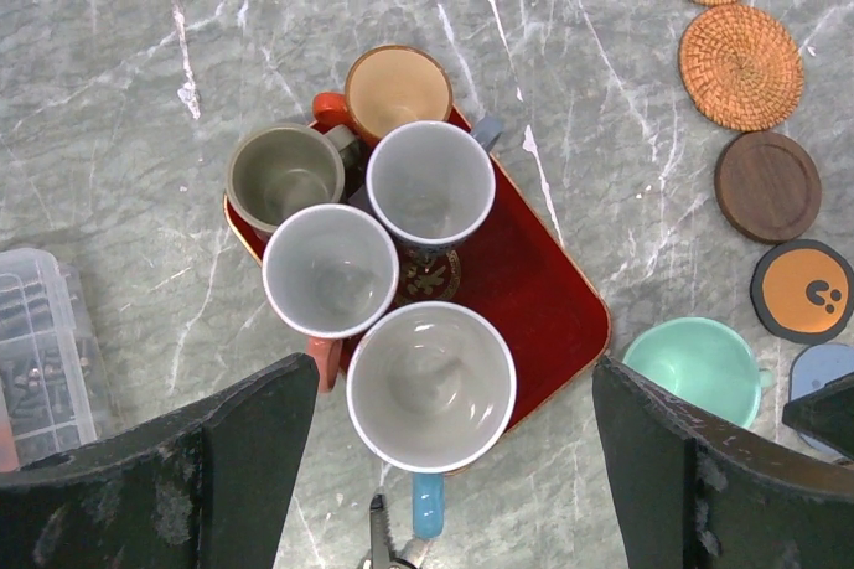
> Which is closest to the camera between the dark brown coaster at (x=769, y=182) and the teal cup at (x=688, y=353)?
The teal cup.
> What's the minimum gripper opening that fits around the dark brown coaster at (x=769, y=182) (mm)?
89 millimetres.
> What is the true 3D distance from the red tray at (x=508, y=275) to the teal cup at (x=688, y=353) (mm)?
132 millimetres.
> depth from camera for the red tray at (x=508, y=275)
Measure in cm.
37.8 centimetres.
